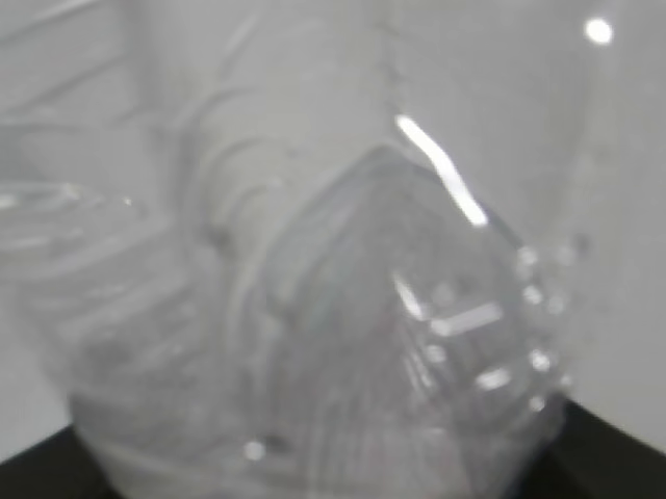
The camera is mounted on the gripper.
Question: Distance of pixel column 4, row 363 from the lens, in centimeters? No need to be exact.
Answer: 26 centimeters

